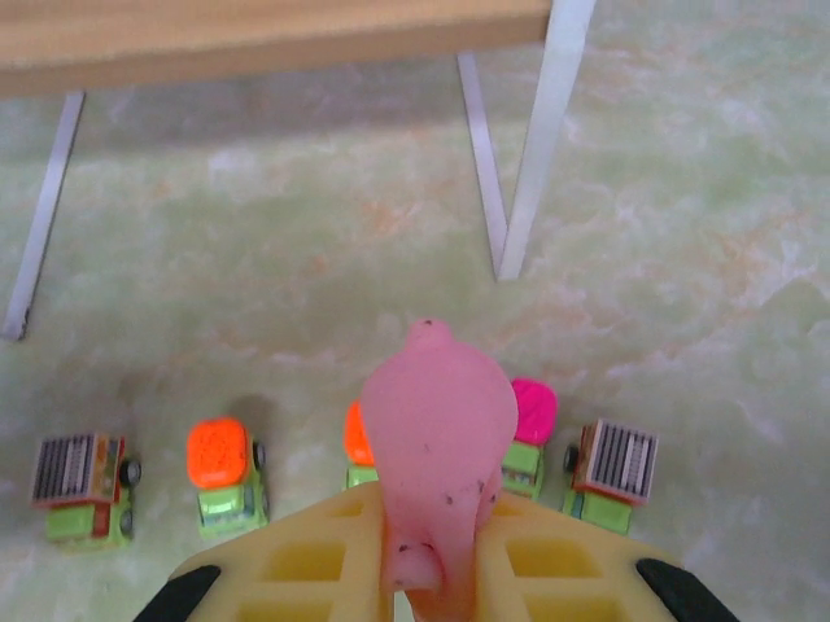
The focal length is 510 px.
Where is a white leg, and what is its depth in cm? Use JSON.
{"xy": [65, 136], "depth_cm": 34.4}
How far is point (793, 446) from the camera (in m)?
0.245
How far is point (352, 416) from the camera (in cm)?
22.4
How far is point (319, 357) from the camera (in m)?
0.273
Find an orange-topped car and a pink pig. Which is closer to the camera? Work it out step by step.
Orange-topped car: at (226, 460), depth ≈ 21.8 cm
Pink pig: at (438, 415), depth ≈ 7.1 cm
Compare the depths: 7.1 < 21.8
Closer: pink pig
